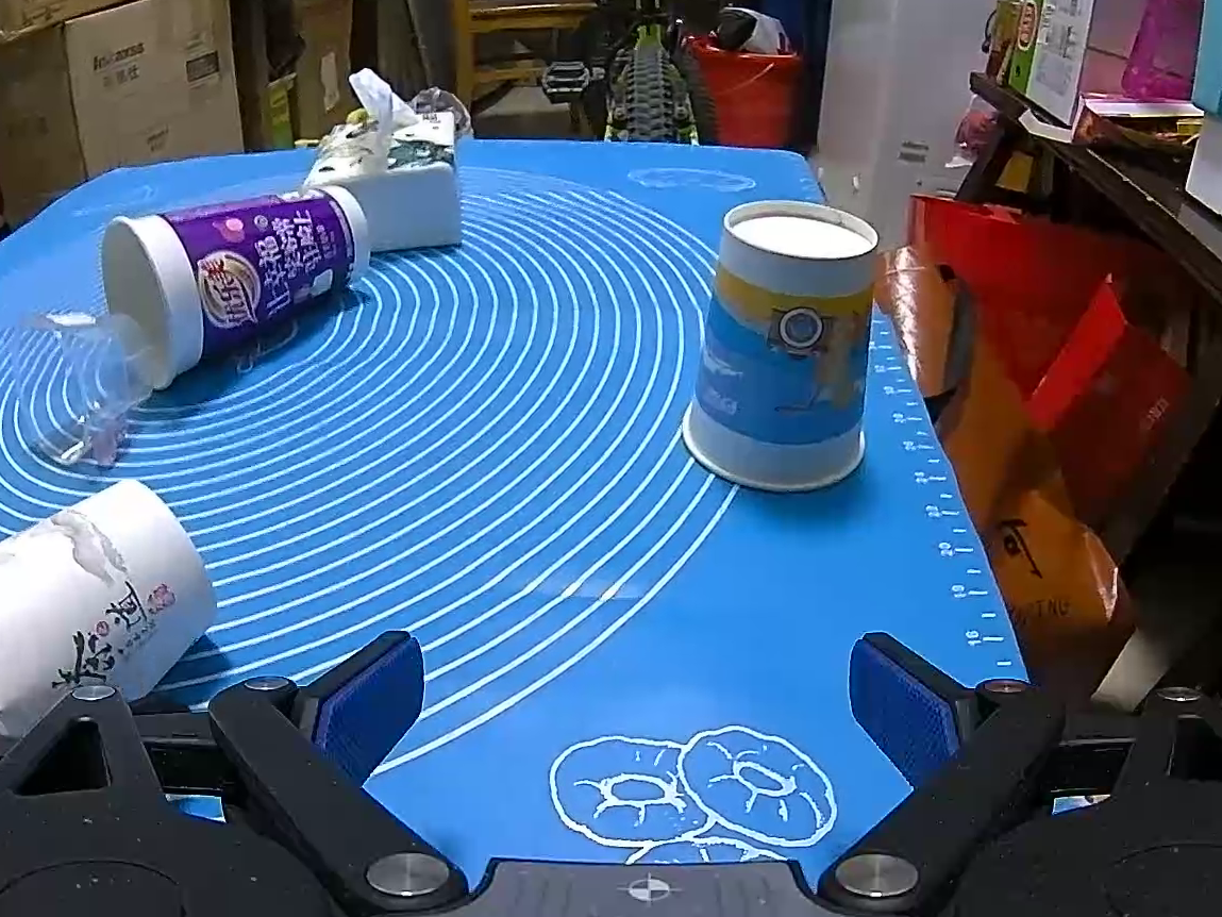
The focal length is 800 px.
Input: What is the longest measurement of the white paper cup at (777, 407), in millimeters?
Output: 99 mm or so.
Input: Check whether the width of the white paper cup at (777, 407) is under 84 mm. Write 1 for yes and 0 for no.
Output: 1
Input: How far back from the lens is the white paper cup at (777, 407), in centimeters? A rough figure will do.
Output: Close to 26 cm.
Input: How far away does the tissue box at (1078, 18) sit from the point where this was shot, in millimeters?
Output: Estimated at 725 mm.
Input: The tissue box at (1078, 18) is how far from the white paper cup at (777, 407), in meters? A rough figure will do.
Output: roughly 0.83 m
